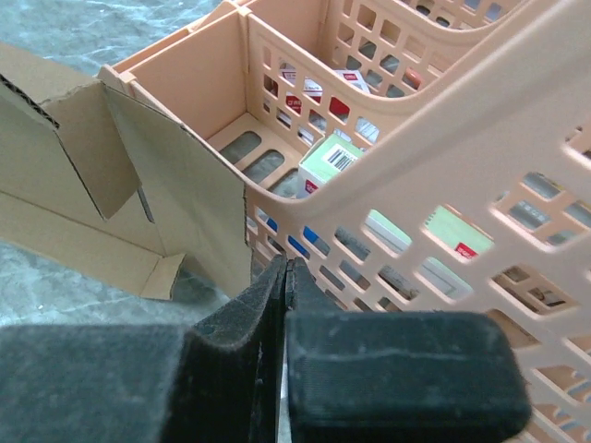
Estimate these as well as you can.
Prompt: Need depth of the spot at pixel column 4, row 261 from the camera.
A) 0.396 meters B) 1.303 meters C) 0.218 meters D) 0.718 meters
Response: C) 0.218 meters

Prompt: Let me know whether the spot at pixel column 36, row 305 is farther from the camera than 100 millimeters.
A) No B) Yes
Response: B) Yes

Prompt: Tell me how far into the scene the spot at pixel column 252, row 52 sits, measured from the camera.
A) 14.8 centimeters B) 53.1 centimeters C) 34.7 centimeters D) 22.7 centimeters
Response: D) 22.7 centimeters

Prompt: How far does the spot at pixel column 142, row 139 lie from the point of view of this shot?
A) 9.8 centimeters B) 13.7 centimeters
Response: B) 13.7 centimeters

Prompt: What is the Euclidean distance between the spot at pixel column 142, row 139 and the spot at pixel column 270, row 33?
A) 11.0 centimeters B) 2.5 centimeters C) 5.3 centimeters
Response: A) 11.0 centimeters

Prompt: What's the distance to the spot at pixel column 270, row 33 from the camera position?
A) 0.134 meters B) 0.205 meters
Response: B) 0.205 meters

